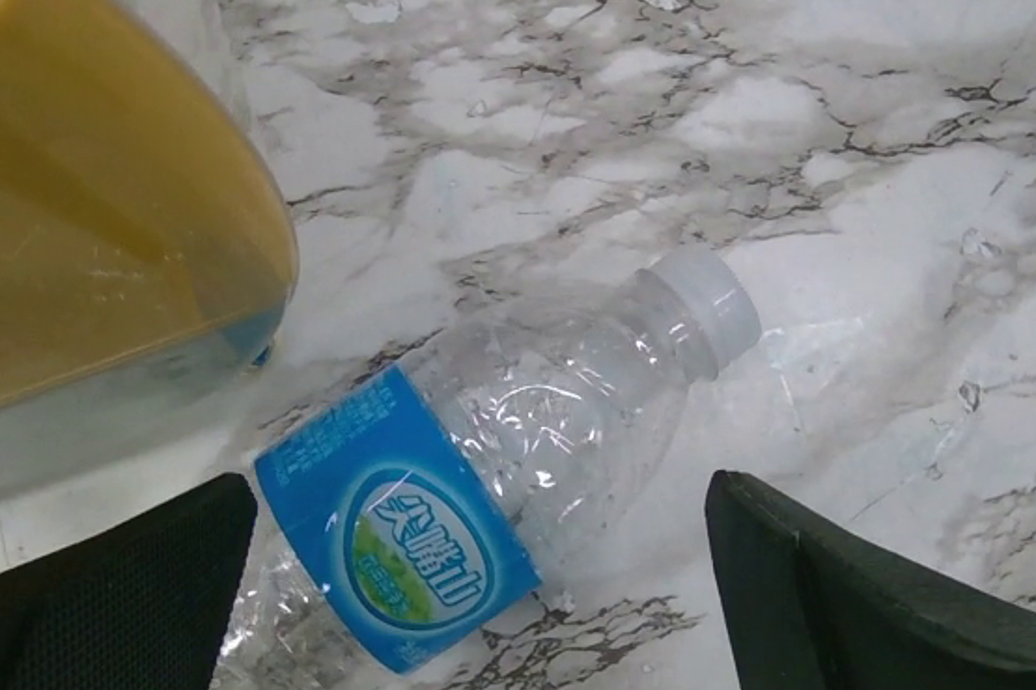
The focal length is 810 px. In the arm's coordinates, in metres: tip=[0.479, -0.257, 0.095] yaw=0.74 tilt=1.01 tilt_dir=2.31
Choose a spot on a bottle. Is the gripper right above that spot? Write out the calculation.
Bottle: pixel (441, 491)
Going straight down, the gripper lands at: (481, 492)
Error right in the image ≈ -0.009 m
Error up in the image ≈ 0.001 m
Image right, in the arm's axes = (cos(yaw), sin(yaw)) = (cos(0.74), sin(0.74)) = (0.738, 0.674)
Image up, in the arm's axes = (-sin(yaw), cos(yaw)) = (-0.674, 0.738)
Move = error right * image right + error up * image up = -0.009 * (0.738, 0.674) + 0.001 * (-0.674, 0.738) = (-0.007, -0.005) m
Goal = tip + move = (0.479, -0.257) + (-0.007, -0.005) = (0.472, -0.262) m
Length of the move = sqrt((-0.007)^2 + (-0.005)^2) = 0.009 m
Lined up (within 0.02 m)? 0.009 < 0.02, so yes
